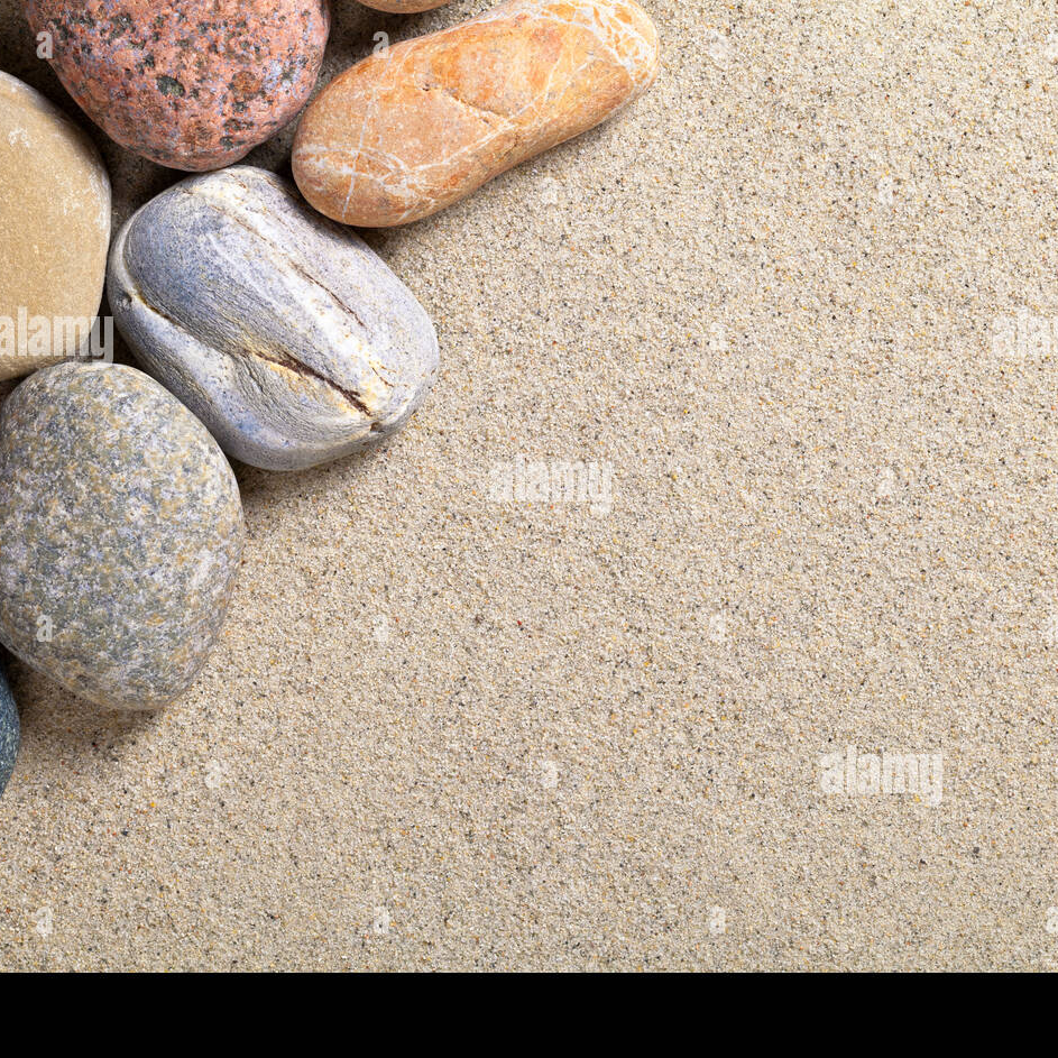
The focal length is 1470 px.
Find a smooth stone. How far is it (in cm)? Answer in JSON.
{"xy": [102, 534], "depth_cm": 22.3}
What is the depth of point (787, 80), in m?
0.247
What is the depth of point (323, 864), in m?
0.251
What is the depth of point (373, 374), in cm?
23.2
